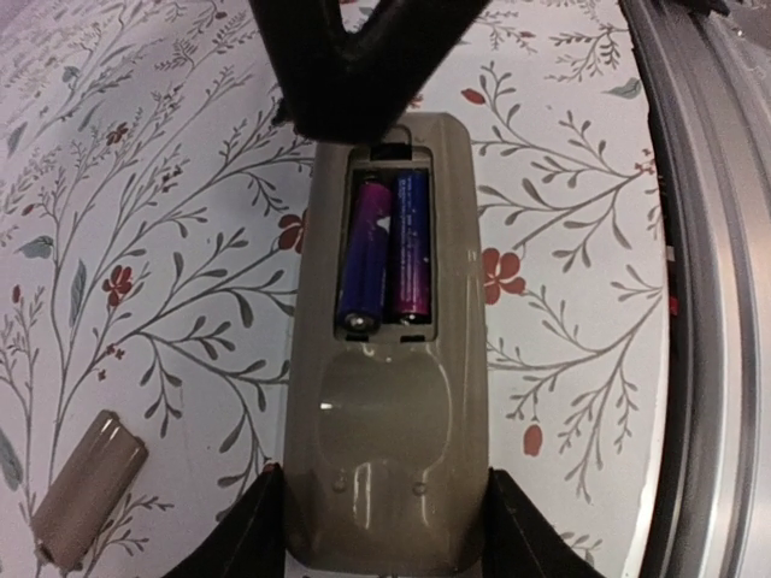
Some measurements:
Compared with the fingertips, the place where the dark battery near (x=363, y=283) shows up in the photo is higher.
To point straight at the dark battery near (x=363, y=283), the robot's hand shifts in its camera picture up.
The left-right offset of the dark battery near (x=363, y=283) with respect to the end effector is 0.005 m left.
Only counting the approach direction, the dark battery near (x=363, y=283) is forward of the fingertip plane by 0.023 m.
